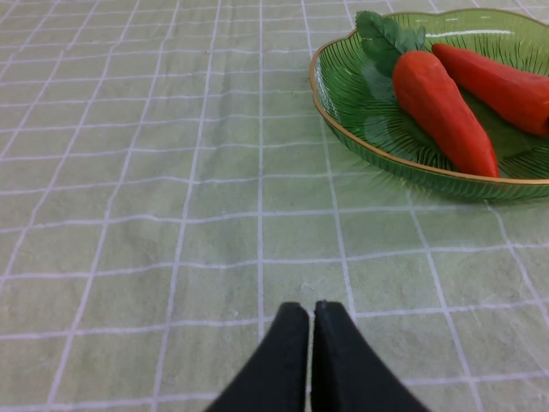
Which one is more distant from the lens: the green plate at (345, 80) or the point at (82, 198)? Answer: The green plate at (345, 80)
hey which is further back, the point at (449, 54) or the point at (182, 217) Answer: The point at (449, 54)
Figure out whether the point at (536, 133) or the point at (458, 20) is nearer the camera. Answer: The point at (536, 133)
